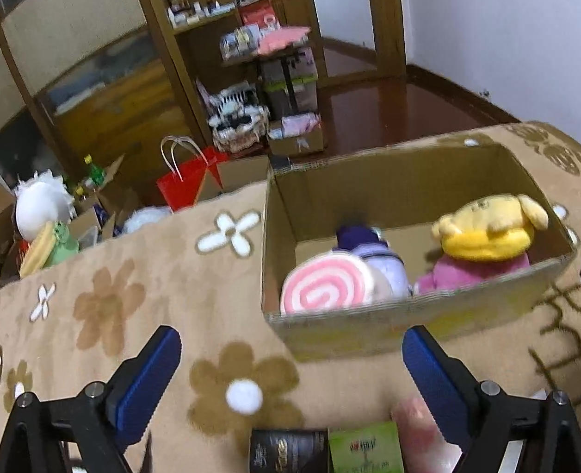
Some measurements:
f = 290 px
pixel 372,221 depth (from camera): 308 mm
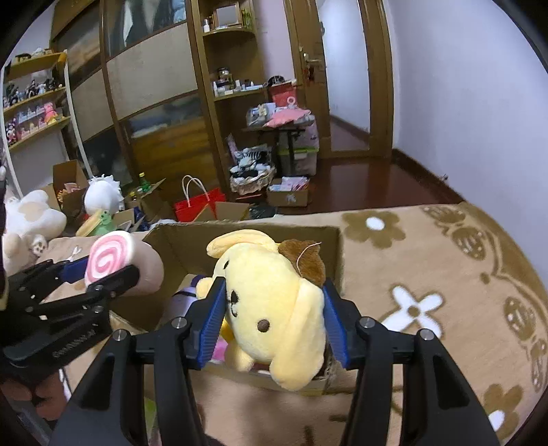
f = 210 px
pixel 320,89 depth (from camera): 1471 mm
